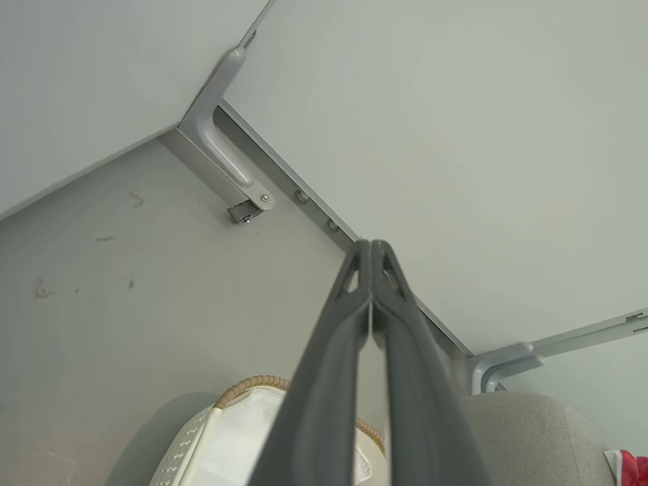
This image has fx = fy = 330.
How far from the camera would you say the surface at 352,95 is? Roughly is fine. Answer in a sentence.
From the lens, the surface at 352,95 is about 576 mm away.
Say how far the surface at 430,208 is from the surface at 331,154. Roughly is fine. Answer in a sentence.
distance from the surface at 430,208 to the surface at 331,154 is roughly 232 mm
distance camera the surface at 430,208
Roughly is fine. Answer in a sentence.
The depth at the surface at 430,208 is 667 mm.
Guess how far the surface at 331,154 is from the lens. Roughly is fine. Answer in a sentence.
The distance from the camera to the surface at 331,154 comes out to 662 mm.
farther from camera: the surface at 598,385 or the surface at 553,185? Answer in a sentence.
Of the surface at 598,385 and the surface at 553,185, the more distant from the viewpoint is the surface at 598,385.
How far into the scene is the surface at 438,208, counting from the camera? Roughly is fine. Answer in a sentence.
The surface at 438,208 lies at roughly 661 mm from the camera.
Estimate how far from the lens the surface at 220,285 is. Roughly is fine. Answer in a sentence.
The distance from the camera to the surface at 220,285 comes out to 583 mm.
